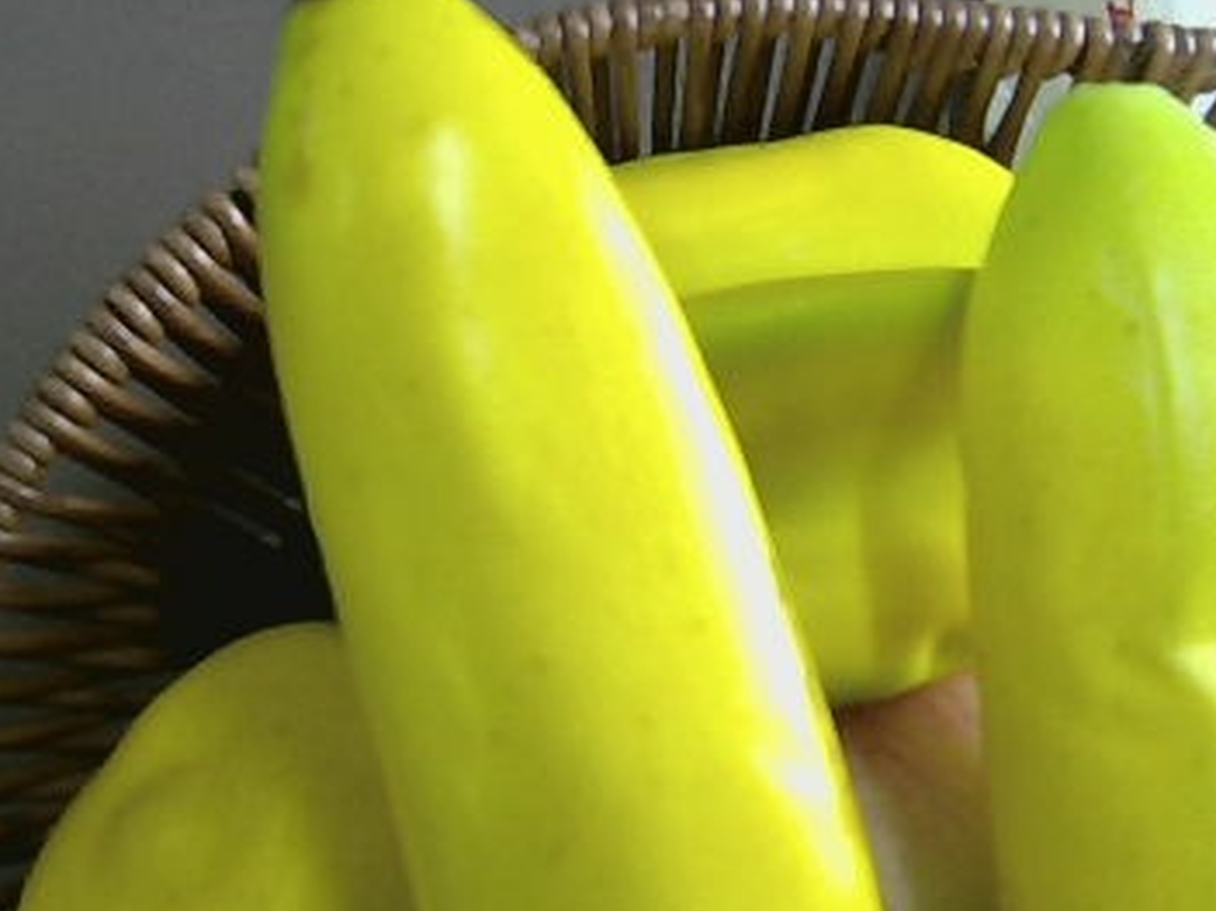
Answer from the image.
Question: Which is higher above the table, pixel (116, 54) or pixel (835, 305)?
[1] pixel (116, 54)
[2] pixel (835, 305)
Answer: 2

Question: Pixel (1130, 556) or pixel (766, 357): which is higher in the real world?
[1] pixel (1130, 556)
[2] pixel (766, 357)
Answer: 1

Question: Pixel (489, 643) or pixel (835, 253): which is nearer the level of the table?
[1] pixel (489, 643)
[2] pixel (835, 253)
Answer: 2

